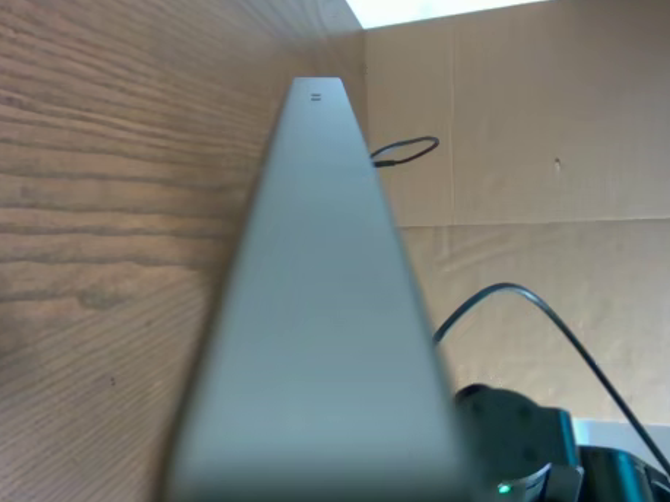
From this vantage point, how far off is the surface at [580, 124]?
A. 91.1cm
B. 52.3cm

A

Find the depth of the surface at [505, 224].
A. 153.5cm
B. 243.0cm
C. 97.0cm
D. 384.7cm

C

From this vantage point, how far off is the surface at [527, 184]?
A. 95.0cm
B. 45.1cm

A

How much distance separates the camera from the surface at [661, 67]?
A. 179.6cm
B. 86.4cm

B

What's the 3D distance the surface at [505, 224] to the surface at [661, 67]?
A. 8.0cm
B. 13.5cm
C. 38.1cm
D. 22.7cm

C

